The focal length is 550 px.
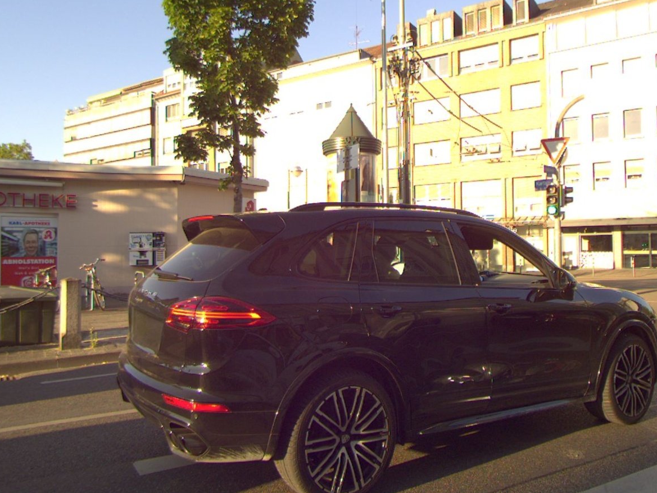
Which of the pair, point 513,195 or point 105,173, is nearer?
point 105,173

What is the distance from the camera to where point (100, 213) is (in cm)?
1773

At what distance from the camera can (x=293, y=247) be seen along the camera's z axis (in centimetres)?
327

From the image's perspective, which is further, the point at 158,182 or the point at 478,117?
the point at 478,117

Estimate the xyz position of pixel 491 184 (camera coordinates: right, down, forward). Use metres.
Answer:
(11.68, -4.27, 39.75)

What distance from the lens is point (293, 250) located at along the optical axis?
3.26 meters

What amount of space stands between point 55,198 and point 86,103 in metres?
60.1

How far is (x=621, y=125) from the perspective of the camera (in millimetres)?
35180

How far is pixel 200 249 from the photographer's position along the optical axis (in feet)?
11.1

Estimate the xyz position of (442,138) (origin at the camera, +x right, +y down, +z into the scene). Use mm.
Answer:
(8619, -7909, 41746)

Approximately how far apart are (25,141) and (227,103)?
7934 centimetres

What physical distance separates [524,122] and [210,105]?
3285cm

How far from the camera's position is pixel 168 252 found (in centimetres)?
377

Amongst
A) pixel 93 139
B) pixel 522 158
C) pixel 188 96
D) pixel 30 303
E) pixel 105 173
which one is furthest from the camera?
pixel 93 139

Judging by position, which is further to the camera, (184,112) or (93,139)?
(93,139)

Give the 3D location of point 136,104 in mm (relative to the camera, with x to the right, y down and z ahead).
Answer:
(-21239, -15166, 60675)

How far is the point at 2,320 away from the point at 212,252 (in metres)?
6.85

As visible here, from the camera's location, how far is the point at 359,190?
15.3 metres

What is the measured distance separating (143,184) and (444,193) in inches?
1098

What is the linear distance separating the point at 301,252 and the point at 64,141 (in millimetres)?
74336

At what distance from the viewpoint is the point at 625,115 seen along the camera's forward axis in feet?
124

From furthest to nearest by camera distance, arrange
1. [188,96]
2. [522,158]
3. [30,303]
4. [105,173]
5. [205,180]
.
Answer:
[522,158] > [205,180] > [105,173] > [188,96] > [30,303]

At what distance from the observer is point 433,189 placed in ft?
138
